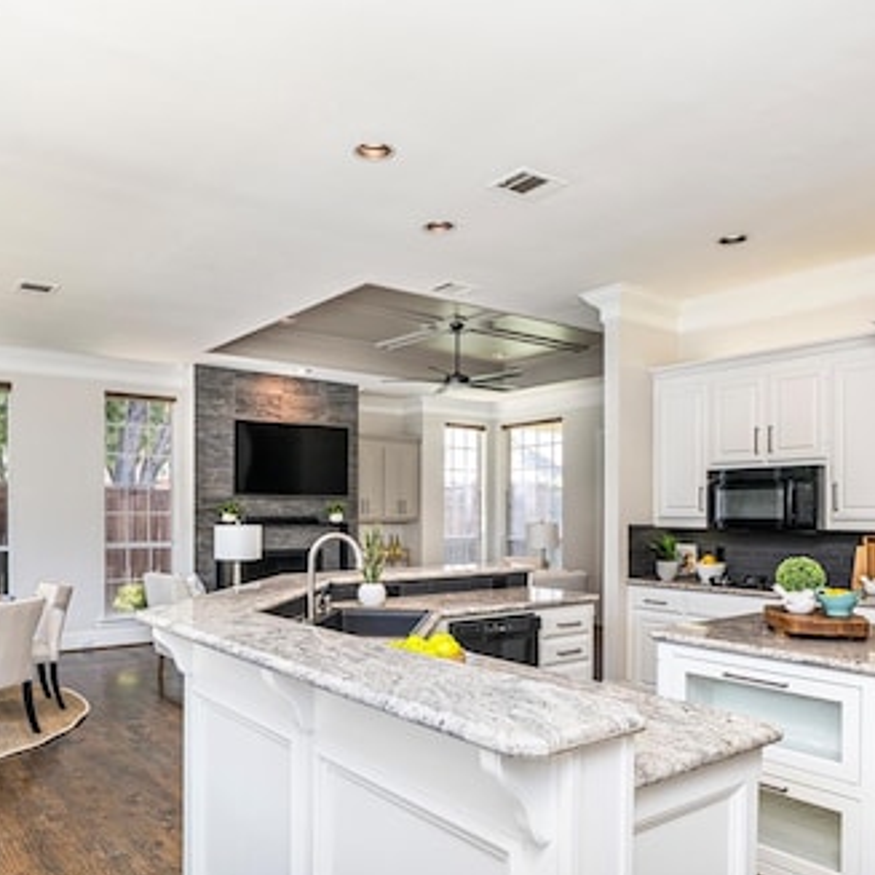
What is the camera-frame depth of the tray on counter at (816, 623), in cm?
288.9
